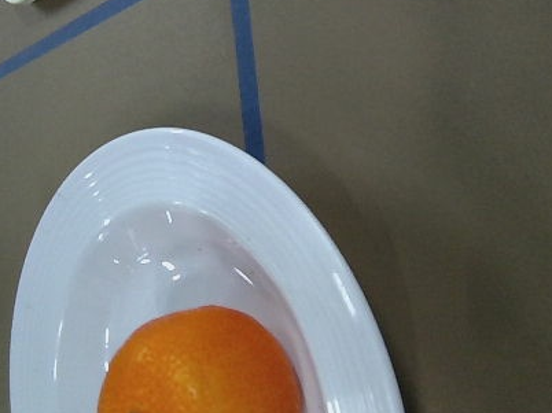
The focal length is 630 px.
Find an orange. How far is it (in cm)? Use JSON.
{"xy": [198, 408], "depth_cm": 19.9}
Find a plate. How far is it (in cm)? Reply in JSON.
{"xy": [168, 222], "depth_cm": 26.4}
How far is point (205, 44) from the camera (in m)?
0.287
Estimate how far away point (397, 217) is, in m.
0.217
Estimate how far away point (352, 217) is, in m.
0.229
